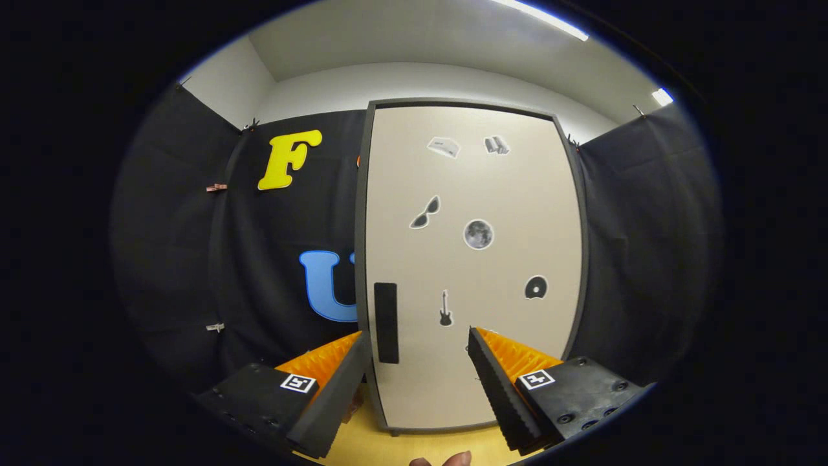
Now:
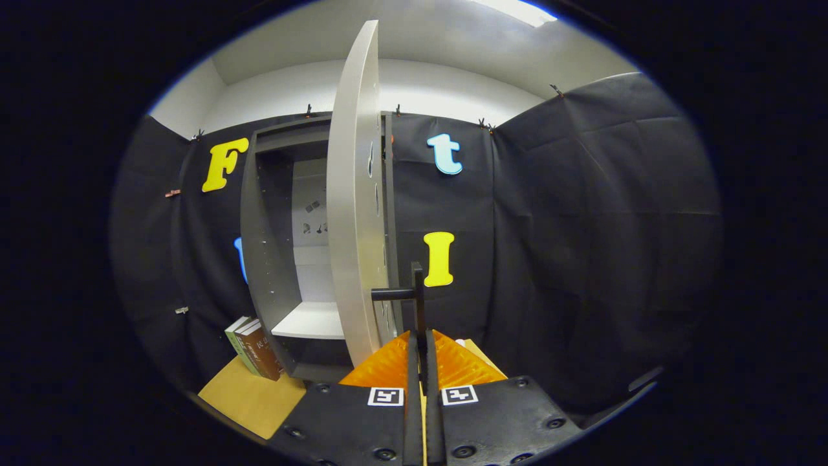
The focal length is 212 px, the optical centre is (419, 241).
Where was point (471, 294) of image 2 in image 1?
hidden
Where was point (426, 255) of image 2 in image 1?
hidden
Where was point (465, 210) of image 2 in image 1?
hidden
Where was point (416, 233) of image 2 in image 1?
hidden
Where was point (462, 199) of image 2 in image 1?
hidden
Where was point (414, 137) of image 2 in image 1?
hidden
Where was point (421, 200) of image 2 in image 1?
hidden
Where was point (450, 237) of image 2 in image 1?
hidden
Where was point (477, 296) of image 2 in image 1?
hidden
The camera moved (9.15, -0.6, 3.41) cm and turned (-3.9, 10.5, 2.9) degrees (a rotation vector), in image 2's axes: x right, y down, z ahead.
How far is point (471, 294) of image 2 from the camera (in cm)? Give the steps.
Match in image 1: hidden, so can't triangulate
Estimated depth ~ 45.4 cm
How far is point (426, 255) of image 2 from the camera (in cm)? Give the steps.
Match in image 1: hidden, so can't triangulate
Estimated depth ~ 42.2 cm
